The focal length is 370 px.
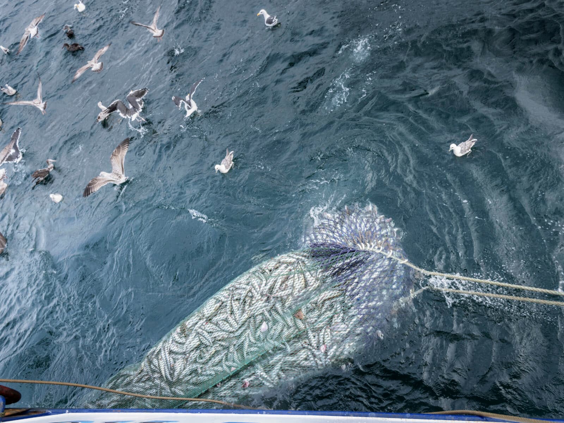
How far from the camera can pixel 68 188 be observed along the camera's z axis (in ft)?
35.0

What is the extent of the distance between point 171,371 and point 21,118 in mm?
13360

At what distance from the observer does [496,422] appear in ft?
11.8

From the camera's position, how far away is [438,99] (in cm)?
795

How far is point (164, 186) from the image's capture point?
9234 mm

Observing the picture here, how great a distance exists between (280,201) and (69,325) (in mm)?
4730

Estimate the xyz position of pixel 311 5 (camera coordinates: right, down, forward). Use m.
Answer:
(0.93, -6.53, 11.84)

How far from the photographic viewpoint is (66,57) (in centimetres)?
1495

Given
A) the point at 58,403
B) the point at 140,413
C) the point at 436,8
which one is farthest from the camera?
the point at 436,8

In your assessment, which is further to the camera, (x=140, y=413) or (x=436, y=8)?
(x=436, y=8)

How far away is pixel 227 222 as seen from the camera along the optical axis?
7.82 m

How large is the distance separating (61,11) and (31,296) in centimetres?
1507

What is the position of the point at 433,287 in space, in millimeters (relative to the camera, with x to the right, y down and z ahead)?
(2185, 1089, 5379)

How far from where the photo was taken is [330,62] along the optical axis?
998cm

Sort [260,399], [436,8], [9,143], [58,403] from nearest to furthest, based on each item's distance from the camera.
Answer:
1. [260,399]
2. [58,403]
3. [436,8]
4. [9,143]

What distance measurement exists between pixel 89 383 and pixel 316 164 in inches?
227

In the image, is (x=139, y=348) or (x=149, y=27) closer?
(x=139, y=348)

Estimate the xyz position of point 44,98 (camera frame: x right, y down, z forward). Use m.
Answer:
(-8.92, -4.26, 14.03)

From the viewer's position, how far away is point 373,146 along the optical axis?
768cm

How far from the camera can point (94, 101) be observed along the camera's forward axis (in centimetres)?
1292

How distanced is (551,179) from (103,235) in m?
9.05

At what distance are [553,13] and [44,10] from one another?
67.6 feet

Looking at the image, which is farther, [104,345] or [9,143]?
[9,143]
